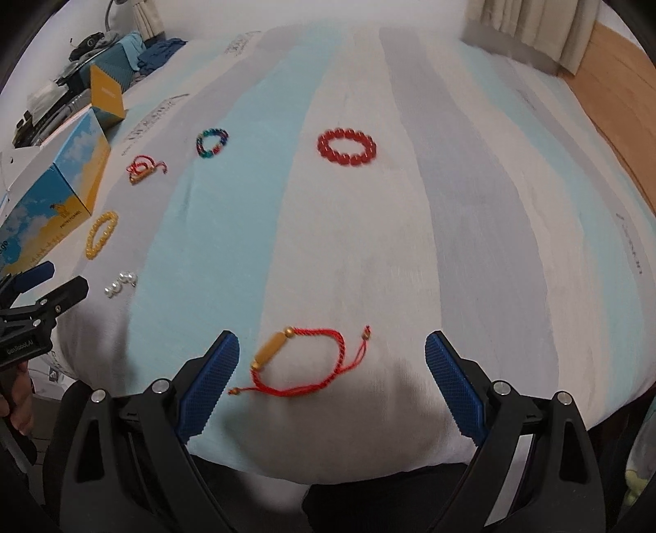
Question: please estimate depth for the bed located at (369, 245)
Answer in millimeters.
Answer: approx. 224 millimeters

Question: Camera-to-point (274, 451) range in millimeters?
Answer: approx. 145 millimeters

Question: Which of the two, point (226, 294) or point (477, 80), is further from the camera?
Answer: point (477, 80)

Question: Could you tell me how far apart the gold tube located at (271, 350) and the bed located at (369, 245) really are in millimeters?
Answer: approx. 122 millimeters

